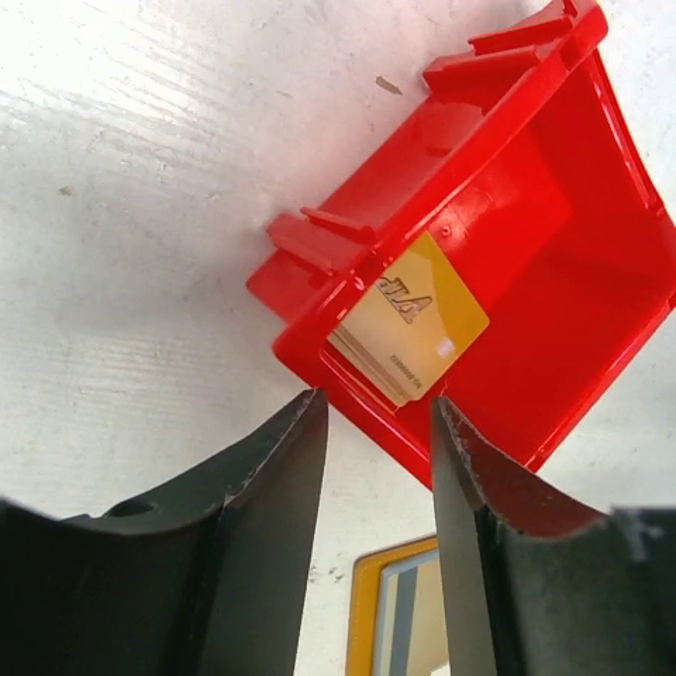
Relative to the red bin at pixel (x=517, y=165), is the camera's pointing error a leftward one?
yes
If you kept only the pixel columns with index below width / 2, would the part of the red bin at pixel (x=517, y=165) still be visible?
no
